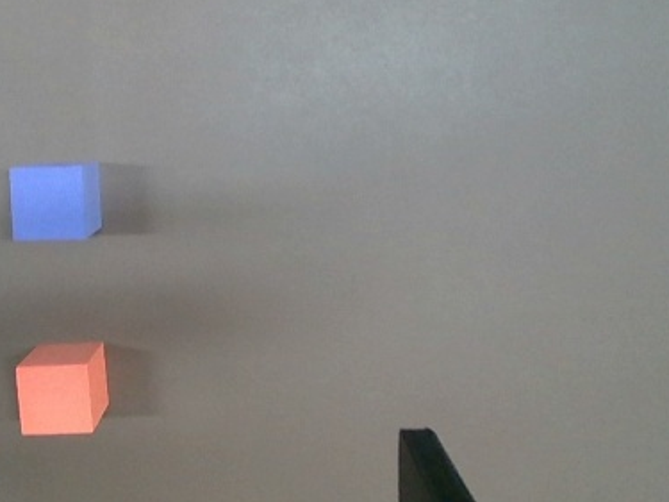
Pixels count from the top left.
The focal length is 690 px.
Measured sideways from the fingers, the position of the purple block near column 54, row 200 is 138 mm to the left.
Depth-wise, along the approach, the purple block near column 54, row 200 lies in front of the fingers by 404 mm.
